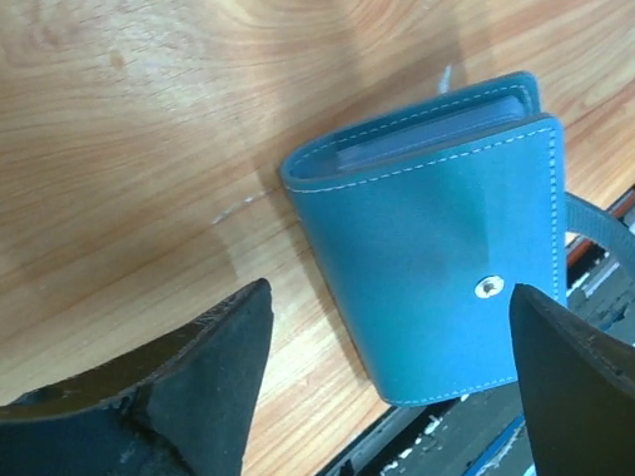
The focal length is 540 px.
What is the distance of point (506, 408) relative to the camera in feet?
0.957

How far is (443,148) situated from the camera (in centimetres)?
13.5

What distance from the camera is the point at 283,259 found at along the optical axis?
165 mm

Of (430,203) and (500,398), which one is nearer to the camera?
(430,203)

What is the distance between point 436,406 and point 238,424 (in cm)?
16.0

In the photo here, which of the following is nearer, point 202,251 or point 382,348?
point 202,251

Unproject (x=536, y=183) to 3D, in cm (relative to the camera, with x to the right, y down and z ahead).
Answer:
(6.0, -1.5, 14.1)

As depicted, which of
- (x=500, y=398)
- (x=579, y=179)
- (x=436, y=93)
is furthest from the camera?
(x=500, y=398)

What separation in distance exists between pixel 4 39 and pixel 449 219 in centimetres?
10.6

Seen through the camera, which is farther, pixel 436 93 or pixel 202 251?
pixel 436 93

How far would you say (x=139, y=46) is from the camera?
0.122m

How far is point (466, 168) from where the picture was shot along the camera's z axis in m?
0.137

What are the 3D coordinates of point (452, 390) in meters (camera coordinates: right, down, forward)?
(0.049, 0.055, 0.190)

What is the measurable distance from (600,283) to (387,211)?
0.231 m

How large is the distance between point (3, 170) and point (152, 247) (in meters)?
0.036

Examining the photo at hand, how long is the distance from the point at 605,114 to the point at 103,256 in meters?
0.229

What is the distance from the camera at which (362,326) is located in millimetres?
176

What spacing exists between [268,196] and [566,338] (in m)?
0.088

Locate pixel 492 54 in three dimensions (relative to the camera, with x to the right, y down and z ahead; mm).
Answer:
(63, -66, 186)

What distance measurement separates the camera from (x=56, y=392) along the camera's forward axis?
0.265 feet

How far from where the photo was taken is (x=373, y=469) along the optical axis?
0.243 metres

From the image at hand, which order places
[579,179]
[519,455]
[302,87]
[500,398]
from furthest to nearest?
[519,455] → [500,398] → [579,179] → [302,87]

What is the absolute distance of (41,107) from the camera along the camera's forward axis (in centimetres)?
11.7
